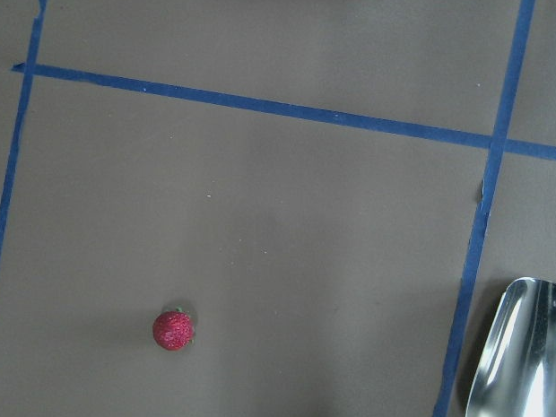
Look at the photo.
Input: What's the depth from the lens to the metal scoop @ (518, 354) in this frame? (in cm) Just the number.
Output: 29.9
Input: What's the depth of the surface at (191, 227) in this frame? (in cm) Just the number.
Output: 34.7
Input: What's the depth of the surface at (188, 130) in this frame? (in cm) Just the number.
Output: 34.6
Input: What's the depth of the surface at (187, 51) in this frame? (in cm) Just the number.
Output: 34.6
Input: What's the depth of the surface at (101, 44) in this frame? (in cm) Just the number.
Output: 35.6
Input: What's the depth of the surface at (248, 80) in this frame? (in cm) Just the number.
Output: 33.9
